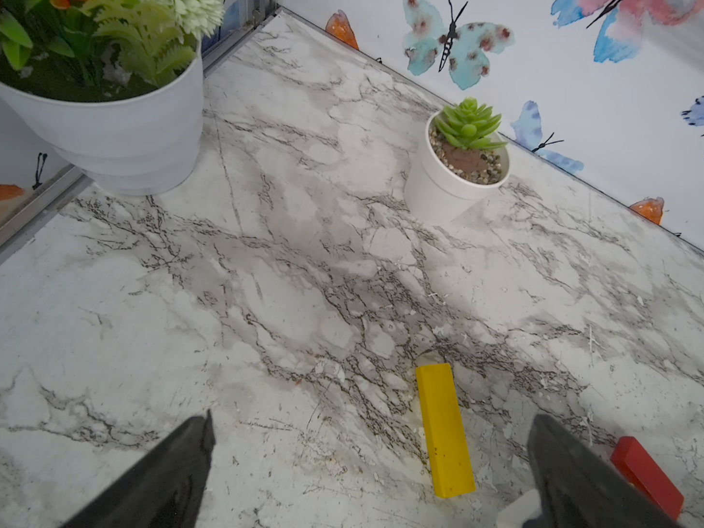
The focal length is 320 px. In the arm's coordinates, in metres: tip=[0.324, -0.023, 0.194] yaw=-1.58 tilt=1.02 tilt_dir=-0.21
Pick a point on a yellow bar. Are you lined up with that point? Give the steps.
Yellow bar: at (445, 432)
Going straight down, the gripper lands at: (291, 435)
Gap right in the picture ≈ 0.122 m
Gap up in the picture ≈ 0.001 m
Picture right, in the arm's axes = (cos(yaw), sin(yaw)) = (cos(-1.58), sin(-1.58)) = (-0.009, -1.000)
Picture up, in the arm's axes = (-sin(yaw), cos(yaw)) = (1.000, -0.009)
Move = gap right · picture right + gap up · picture up = 0.122 · (-0.009, -1.000) + 0.001 · (1.000, -0.009) = (0.000, -0.122) m
Target = tip + move = (0.324, -0.023) + (0.000, -0.122) = (0.324, -0.145) m
Distance to move = √(0.000² + (-0.122)²) = 0.122 m
Lined up (within 0.02 m)? 0.122 ≥ 0.02, so no
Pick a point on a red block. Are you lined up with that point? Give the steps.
Red block: at (644, 473)
Going straight down, the gripper lands at: (291, 435)
Gap right in the picture ≈ 0.320 m
Gap up in the picture ≈ -0.029 m
Picture right, in the arm's axes = (cos(yaw), sin(yaw)) = (cos(-1.58), sin(-1.58)) = (-0.009, -1.000)
Picture up, in the arm's axes = (-sin(yaw), cos(yaw)) = (1.000, -0.009)
Move = gap right · picture right + gap up · picture up = 0.320 · (-0.009, -1.000) + (-0.029) · (1.000, -0.009) = (-0.032, -0.320) m
Target = tip + move = (0.324, -0.023) + (-0.032, -0.320) = (0.292, -0.343) m
Distance to move = √((-0.032)² + (-0.320)²) = 0.322 m
Lined up (within 0.02 m)? 0.322 ≥ 0.02, so no
